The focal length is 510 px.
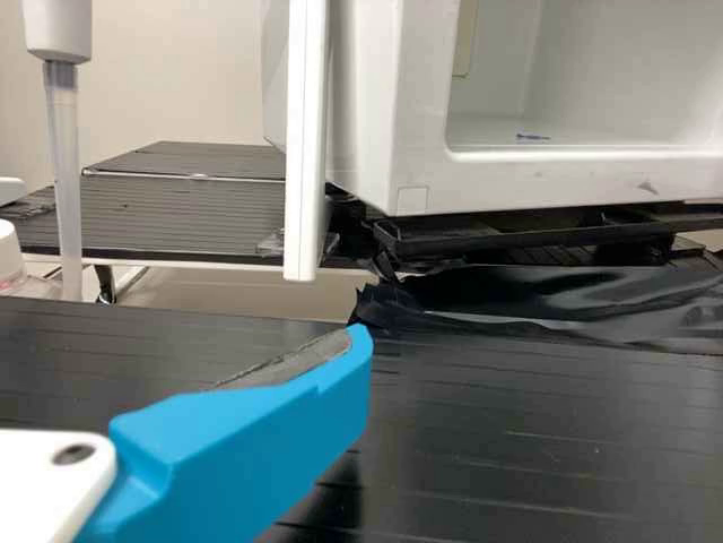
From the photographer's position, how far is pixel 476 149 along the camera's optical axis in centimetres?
29.8

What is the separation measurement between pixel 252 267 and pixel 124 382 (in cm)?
14.7

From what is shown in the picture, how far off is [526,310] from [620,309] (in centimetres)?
6.1

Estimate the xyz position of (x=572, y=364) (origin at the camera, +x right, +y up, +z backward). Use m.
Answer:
(0.105, -0.047, -0.254)

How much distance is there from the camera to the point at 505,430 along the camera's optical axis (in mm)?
208

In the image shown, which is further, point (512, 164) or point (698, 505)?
point (512, 164)

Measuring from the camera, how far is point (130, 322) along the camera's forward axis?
0.272m

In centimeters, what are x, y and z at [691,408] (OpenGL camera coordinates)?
(14.6, -6.1, -22.6)

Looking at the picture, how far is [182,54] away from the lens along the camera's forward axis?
3.524 ft

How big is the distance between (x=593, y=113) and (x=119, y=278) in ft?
1.473

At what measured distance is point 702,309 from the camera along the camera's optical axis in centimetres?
33.6

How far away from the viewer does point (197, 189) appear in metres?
0.535

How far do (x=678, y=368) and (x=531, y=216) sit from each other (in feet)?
0.447

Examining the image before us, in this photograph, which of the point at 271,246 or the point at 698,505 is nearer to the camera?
the point at 698,505

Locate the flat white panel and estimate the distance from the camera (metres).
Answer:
[307,148], 0.277 metres

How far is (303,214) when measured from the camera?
0.280m

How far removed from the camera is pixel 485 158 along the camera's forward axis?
291 millimetres

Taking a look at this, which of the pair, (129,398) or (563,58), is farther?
(563,58)
